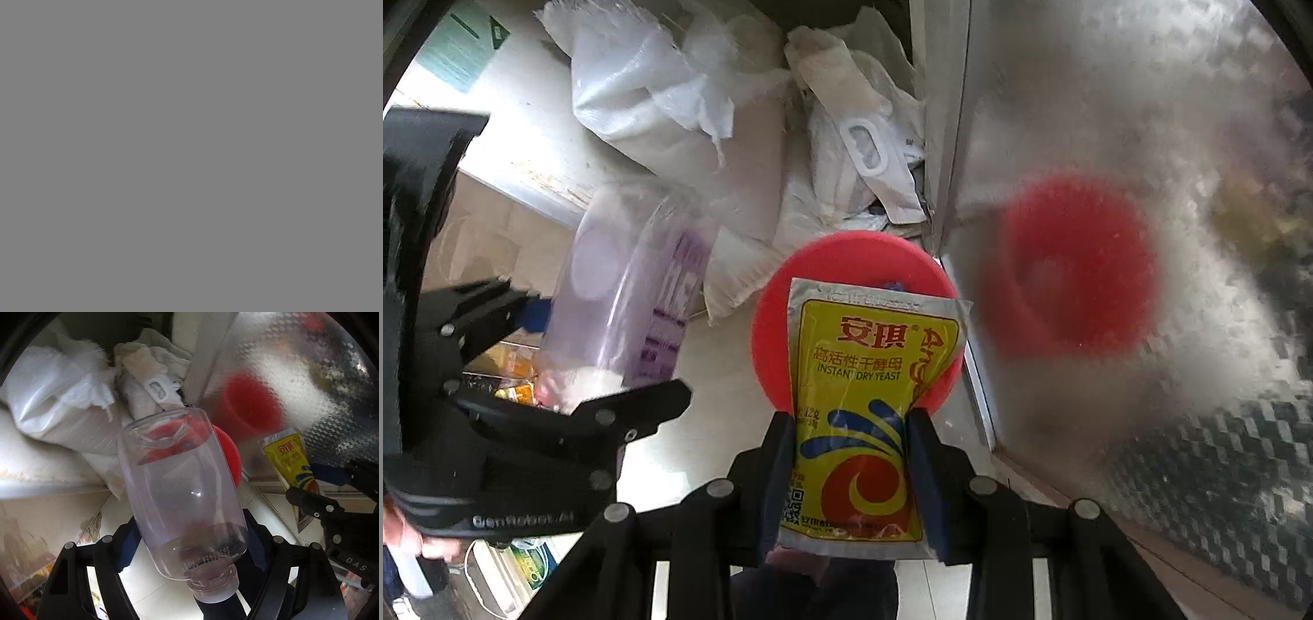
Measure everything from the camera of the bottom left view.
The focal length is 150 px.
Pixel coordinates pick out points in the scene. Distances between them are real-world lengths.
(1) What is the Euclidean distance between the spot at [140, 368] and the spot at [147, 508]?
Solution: roughly 28.6 cm
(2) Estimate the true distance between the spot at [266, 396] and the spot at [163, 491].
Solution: Straight line: 21.8 cm.
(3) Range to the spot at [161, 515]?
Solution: About 7.3 cm from the camera.
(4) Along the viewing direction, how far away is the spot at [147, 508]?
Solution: About 7.4 cm.
